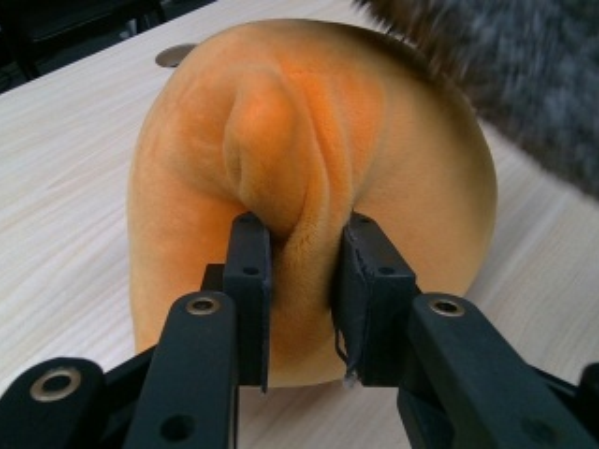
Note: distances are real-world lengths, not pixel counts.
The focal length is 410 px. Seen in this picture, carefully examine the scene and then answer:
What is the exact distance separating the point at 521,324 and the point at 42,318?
22.0 cm

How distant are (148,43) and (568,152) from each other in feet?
1.315

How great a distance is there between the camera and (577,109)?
11.4 centimetres

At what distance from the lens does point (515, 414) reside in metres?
0.051

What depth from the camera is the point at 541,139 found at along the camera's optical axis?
12.0cm

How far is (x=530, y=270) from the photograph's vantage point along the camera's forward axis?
19.9 cm

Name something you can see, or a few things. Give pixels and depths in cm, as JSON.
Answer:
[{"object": "grey cloth", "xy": [562, 85], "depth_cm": 11.4}]

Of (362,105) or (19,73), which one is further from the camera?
(19,73)

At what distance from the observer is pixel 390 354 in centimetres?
7.8

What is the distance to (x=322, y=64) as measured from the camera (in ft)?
0.318

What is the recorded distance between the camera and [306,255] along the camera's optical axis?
9.3cm

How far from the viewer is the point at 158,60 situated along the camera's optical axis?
377mm

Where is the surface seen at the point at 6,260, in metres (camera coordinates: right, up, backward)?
(-0.165, -0.021, -0.214)

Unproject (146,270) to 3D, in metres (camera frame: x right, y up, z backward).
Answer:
(-0.042, -0.013, -0.109)

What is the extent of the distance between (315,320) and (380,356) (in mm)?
23

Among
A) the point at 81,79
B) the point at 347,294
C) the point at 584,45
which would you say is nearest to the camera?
the point at 347,294

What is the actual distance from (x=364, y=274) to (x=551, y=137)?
78 millimetres

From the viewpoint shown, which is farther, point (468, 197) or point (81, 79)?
point (81, 79)
